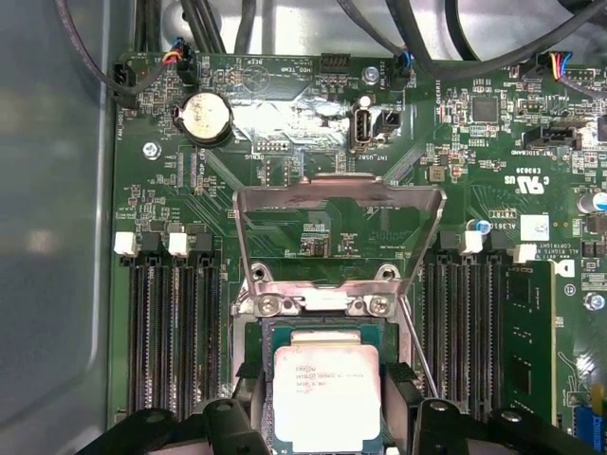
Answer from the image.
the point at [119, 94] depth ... 15.3 centimeters.
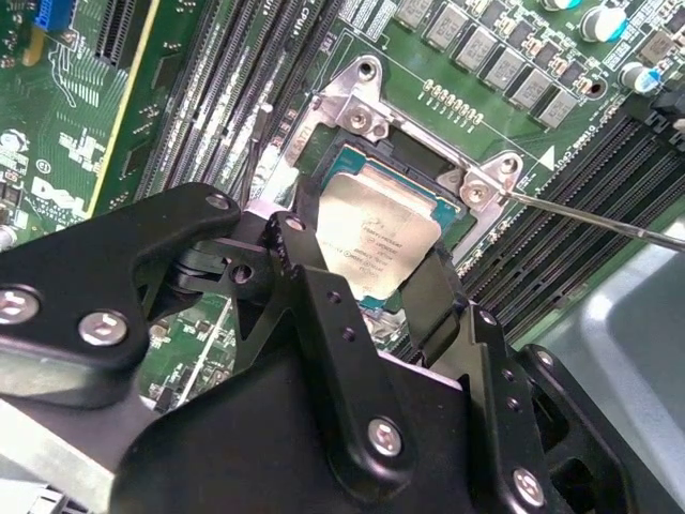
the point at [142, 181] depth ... 14.8 centimeters.
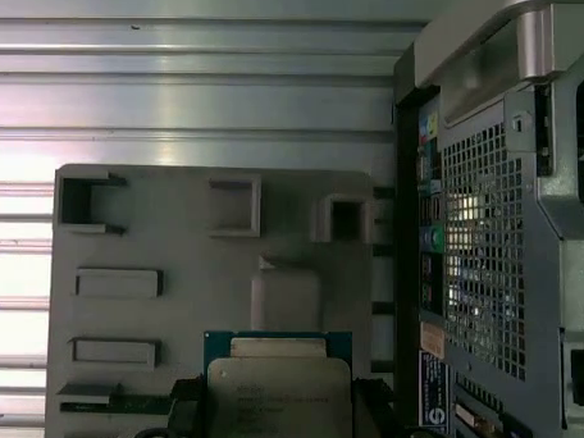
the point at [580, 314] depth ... 19.0 centimeters.
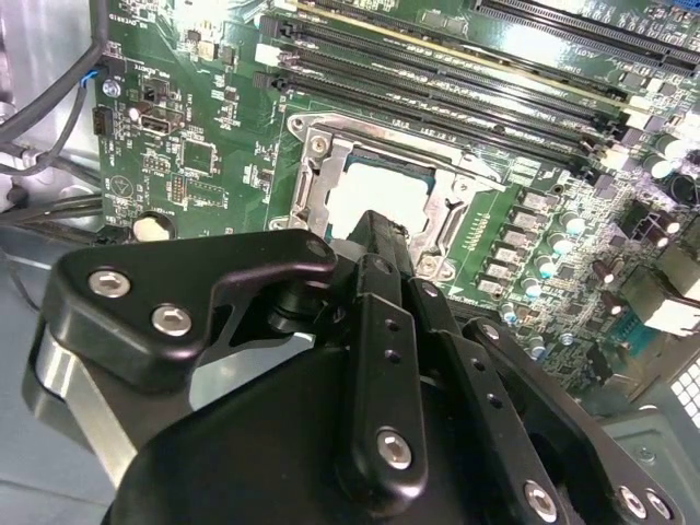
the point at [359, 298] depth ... 10.1 centimeters.
